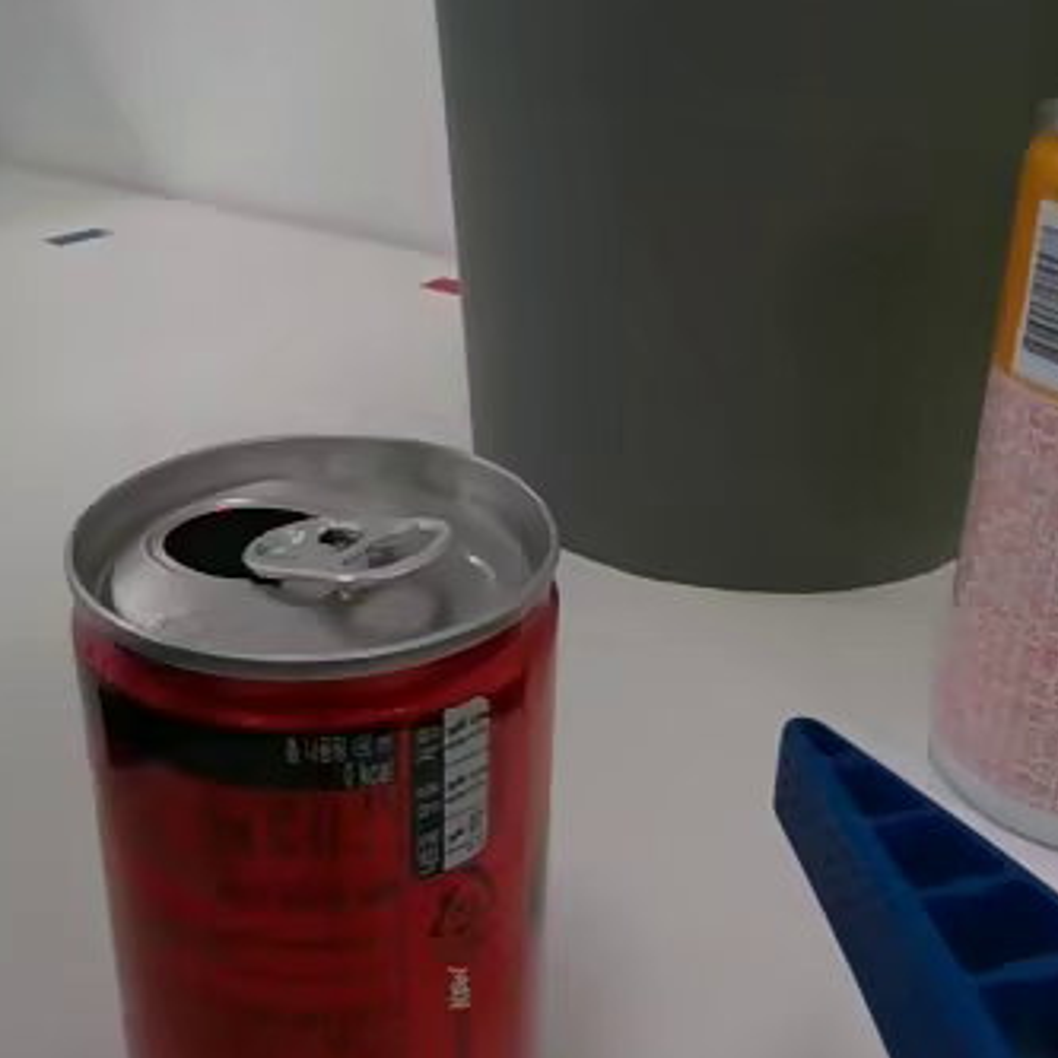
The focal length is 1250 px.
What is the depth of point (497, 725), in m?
0.119
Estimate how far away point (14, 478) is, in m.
0.401
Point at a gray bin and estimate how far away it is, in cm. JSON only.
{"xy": [786, 58], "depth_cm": 26.4}
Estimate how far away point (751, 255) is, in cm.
28.4
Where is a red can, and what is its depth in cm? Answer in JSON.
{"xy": [322, 881], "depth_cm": 11.8}
